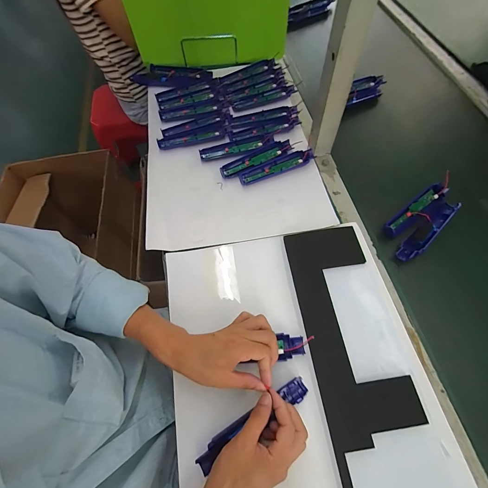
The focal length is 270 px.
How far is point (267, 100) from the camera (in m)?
0.670
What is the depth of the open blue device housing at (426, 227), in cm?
51.1
